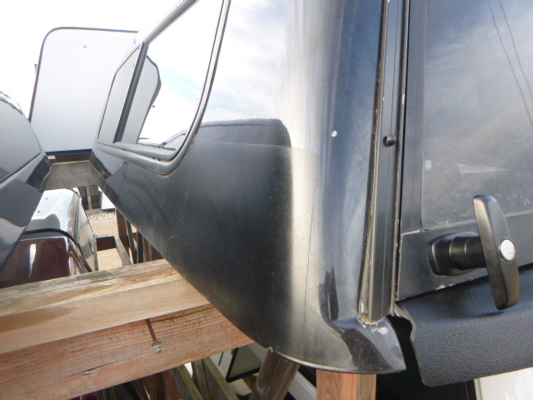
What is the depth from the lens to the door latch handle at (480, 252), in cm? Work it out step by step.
Edges: (496, 199), (497, 308)
True span parallel to the image plane ≈ 10.9 cm
Span in pixels = √((497 - 496)² + (308 - 199)²) = 109 px
Focal length ≈ 380 px
Distance = focal length · true span / span in pixels = 380 · 10.9 / 109 = 38.0 cm
